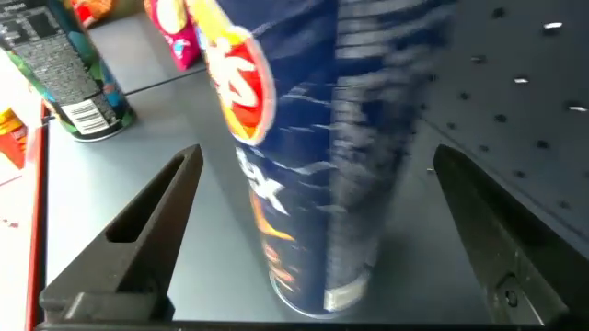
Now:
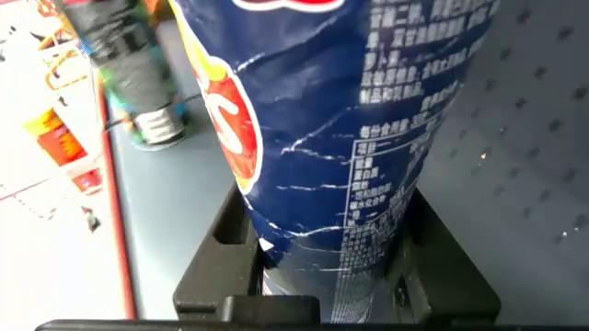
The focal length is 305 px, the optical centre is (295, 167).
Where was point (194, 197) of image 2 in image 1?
[119, 187]
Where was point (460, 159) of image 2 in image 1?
hidden
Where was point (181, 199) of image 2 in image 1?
[105, 189]
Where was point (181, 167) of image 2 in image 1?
[111, 158]
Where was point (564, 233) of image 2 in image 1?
hidden
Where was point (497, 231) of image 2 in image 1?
[426, 213]
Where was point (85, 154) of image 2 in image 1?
hidden
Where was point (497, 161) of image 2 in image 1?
[426, 142]
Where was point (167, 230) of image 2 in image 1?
[85, 221]
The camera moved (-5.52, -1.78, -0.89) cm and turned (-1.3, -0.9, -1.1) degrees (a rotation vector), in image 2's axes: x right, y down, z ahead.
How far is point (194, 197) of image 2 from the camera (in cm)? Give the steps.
Same point in image 1: (119, 187)
Lens distortion: small
Corrected for the turn = (119, 187) rotated by (1.3, 0.9, 1.1) degrees = (125, 177)
Parallax in x = 125 - 194 = -69 px
Pixels from centre = 125 - 295 = -170 px
Depth = (focal length * move right - pixels from centre * move ahead) / parallax = (305 * (-5.52) - (-170) * (-0.89)) / (-69) = (-1683.6 - 151.3) / (-69) = -1834.9 / (-69) = 26.6 cm
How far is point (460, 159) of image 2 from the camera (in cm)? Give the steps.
Same point in image 1: hidden, so can't triangulate
Depth by eye: about 27.1 cm
